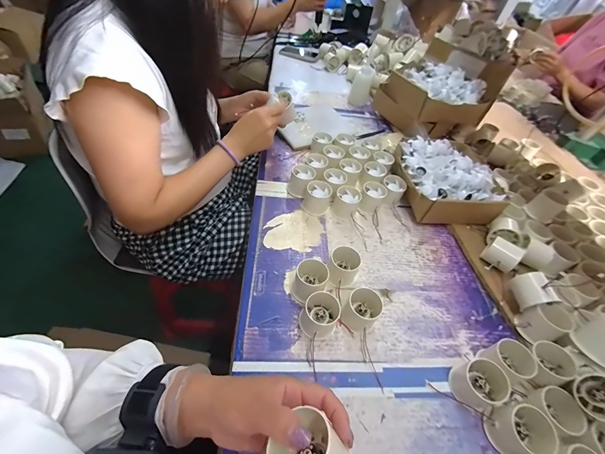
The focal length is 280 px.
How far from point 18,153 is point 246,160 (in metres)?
1.61

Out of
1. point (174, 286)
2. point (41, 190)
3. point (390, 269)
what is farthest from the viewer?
point (41, 190)

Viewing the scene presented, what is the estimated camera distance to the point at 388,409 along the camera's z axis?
0.36 m

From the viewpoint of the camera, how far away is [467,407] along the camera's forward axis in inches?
14.48

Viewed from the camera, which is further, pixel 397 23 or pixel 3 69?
pixel 3 69

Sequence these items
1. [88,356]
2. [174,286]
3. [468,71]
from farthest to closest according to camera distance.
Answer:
1. [174,286]
2. [468,71]
3. [88,356]

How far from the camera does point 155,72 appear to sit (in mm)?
419

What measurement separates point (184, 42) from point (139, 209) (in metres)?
0.27

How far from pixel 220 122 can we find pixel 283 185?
0.27 m

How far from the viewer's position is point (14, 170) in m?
1.47

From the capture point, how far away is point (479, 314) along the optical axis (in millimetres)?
472

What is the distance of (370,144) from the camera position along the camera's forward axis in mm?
713

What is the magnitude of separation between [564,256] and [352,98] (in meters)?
0.70

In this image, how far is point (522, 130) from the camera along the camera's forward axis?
3.223 ft

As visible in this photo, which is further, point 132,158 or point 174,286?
point 174,286

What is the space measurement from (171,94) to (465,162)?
623 mm

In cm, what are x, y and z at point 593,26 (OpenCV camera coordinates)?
(138.4, -95.3, 130.7)

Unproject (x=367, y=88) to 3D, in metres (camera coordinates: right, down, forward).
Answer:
(0.210, -0.446, 0.894)

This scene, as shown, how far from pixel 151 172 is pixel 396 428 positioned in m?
0.51

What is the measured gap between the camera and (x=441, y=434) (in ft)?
1.15

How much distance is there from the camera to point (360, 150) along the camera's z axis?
68.6 centimetres

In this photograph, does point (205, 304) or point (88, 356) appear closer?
point (88, 356)

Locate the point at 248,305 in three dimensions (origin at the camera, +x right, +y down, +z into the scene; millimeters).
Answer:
(-83, 122, 433)
